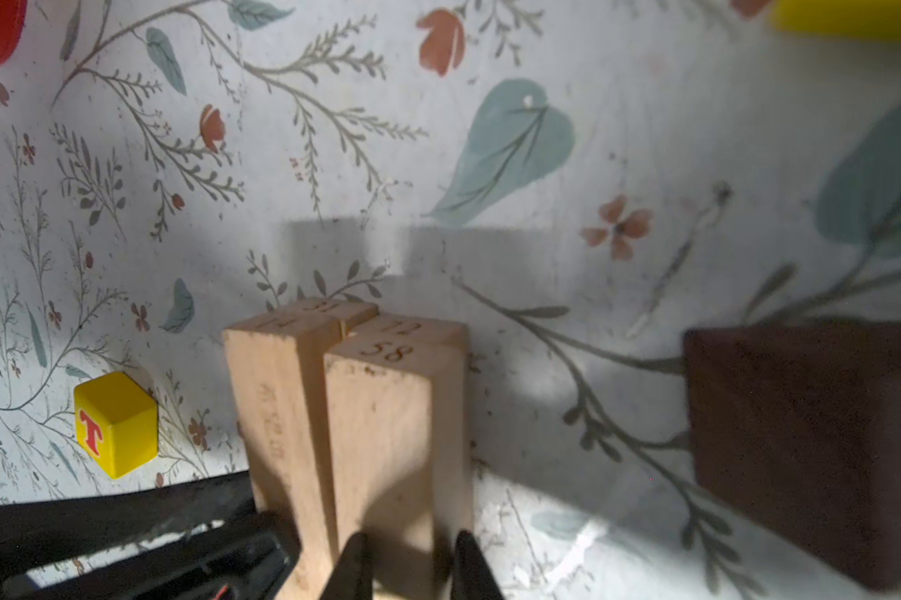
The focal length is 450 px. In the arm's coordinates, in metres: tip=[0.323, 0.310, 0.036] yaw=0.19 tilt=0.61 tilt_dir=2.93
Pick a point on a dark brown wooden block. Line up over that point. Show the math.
Dark brown wooden block: pixel (862, 430)
Going straight down, the gripper lands at: (408, 556)
Error right in the picture ≈ 0.064 m
Error up in the picture ≈ 0.044 m
Picture right, in the arm's axes = (cos(yaw), sin(yaw)) = (cos(0.19), sin(0.19)) = (0.982, 0.189)
Picture up, in the arm's axes = (-sin(yaw), cos(yaw)) = (-0.189, 0.982)
Move = error right × picture right + error up × picture up = 0.064 × (0.982, 0.189) + 0.044 × (-0.189, 0.982) = (0.055, 0.055) m
Target = tip + move = (0.323, 0.310) + (0.055, 0.055) = (0.378, 0.365) m
Distance to move = √(0.055² + 0.055²) = 0.078 m
Lined up to begin with (within 0.02 m)? 0.078 ≥ 0.02, so no
